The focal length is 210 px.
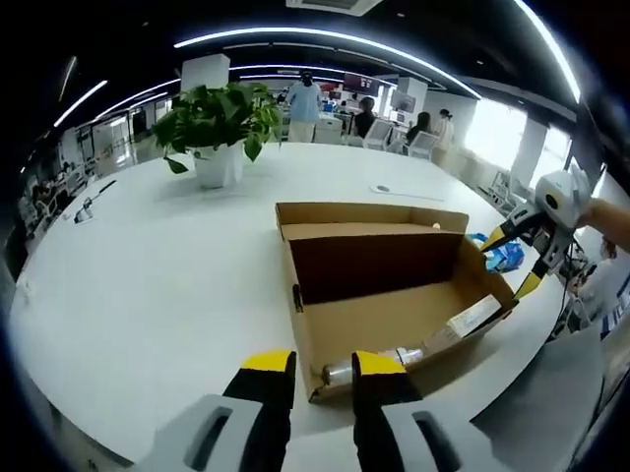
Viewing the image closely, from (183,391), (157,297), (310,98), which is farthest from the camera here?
(310,98)

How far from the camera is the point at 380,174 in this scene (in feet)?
2.332

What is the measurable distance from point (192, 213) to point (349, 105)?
10.185 feet

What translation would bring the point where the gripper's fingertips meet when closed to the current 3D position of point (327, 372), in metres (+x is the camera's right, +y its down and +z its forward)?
(0.005, 0.060, 0.051)

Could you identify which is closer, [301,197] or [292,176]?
[301,197]

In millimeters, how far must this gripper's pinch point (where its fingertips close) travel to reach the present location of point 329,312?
134

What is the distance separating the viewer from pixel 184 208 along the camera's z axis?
1.333 ft

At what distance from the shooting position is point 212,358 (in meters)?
0.190

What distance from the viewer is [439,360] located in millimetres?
216

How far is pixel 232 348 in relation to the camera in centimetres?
20.5

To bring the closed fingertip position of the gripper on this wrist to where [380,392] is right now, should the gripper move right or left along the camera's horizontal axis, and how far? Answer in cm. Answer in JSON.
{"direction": "right", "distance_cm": 2.5}

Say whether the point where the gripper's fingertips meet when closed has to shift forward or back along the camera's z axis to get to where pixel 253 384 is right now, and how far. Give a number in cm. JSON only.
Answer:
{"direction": "back", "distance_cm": 5.3}

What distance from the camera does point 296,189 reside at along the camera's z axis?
52.1 centimetres

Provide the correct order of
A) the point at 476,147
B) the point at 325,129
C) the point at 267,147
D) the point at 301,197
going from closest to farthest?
1. the point at 301,197
2. the point at 267,147
3. the point at 325,129
4. the point at 476,147

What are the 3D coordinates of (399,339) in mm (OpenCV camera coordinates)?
(93, 106, 235)

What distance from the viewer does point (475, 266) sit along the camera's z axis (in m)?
0.270

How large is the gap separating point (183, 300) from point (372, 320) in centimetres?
26.1

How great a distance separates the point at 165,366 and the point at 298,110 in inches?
111.57

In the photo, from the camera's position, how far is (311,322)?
24.3cm

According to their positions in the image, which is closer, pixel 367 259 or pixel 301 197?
pixel 367 259

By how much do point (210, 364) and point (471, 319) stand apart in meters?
0.307

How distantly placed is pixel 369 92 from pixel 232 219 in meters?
3.294

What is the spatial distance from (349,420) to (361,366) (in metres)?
0.137

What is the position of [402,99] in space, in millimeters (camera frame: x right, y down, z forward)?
(1343, -2718, 2670)

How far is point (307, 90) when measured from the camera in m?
1.996

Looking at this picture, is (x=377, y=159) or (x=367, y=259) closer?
(x=367, y=259)

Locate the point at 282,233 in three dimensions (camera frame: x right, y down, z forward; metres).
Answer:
(-0.053, -0.027, 0.252)
